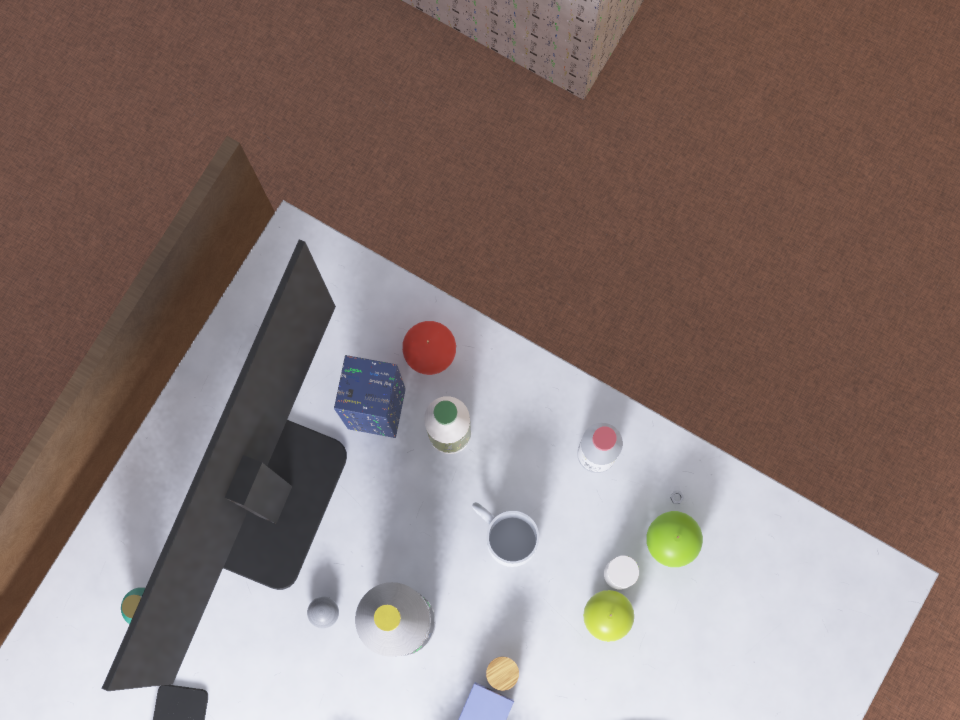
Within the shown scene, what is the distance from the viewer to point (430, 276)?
285.4cm

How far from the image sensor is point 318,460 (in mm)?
2069

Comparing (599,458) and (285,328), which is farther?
(599,458)

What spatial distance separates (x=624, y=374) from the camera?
2.815m

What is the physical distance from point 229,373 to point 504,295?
853 mm

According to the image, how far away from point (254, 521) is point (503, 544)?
0.341 meters

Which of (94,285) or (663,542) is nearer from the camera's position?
(663,542)

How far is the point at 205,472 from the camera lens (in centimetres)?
165.4

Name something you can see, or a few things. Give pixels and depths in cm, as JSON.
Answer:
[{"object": "cylinder", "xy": [502, 673], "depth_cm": 195.9}, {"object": "ball", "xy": [323, 612], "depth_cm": 199.8}]

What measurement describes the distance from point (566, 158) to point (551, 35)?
0.273m

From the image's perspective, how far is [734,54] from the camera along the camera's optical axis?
2931 millimetres

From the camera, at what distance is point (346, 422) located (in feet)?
6.617

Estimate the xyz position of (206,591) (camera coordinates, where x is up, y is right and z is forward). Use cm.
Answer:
(-29.3, -34.6, 190.8)

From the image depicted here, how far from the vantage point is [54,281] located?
112.61 inches

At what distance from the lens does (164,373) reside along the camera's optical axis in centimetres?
224.5

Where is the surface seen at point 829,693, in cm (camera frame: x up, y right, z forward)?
(-44.5, 46.7, 201.3)

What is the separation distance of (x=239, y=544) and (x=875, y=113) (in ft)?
5.132

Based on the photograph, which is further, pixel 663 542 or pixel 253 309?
pixel 253 309
